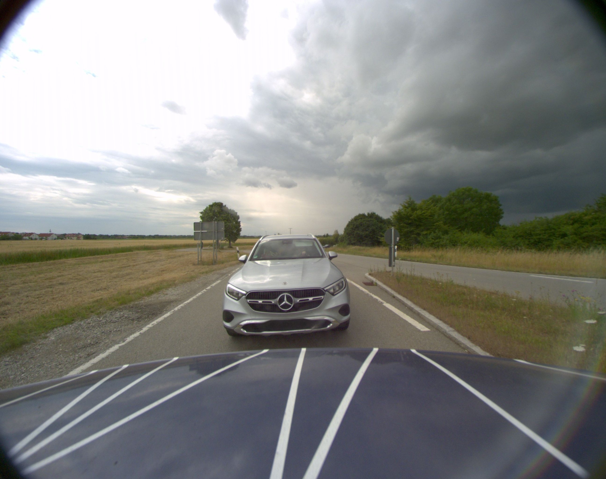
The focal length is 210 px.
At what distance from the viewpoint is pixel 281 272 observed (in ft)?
11.8

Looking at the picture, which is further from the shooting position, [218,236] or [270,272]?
[218,236]

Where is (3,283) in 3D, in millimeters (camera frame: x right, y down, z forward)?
(-13109, 1811, 9280)

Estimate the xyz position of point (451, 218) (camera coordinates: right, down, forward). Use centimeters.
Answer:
(1798, -290, 2601)

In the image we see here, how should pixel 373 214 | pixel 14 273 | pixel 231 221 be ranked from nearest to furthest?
pixel 14 273, pixel 231 221, pixel 373 214

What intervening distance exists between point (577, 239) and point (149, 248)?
48926 millimetres

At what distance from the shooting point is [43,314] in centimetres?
529

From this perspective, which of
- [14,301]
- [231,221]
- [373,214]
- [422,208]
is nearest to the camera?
[14,301]

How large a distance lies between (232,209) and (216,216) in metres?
8.39

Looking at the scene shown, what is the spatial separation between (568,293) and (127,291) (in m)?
14.0

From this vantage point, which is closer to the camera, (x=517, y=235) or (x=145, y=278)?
(x=145, y=278)

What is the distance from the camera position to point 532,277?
8.74 m

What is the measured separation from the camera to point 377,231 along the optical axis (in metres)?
40.7

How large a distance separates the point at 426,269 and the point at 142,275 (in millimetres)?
14906

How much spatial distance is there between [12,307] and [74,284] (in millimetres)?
3421

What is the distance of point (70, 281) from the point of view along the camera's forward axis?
31.0 feet

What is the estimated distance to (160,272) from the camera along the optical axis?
12.3 metres

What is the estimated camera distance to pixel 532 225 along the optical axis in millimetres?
19084

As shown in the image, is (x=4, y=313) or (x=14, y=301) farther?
(x=14, y=301)

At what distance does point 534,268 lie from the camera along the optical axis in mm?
11055

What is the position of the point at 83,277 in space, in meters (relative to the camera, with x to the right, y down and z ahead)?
(-10.80, 1.75, 10.43)

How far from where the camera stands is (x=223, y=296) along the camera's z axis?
298 centimetres

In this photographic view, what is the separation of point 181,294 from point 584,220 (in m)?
27.7
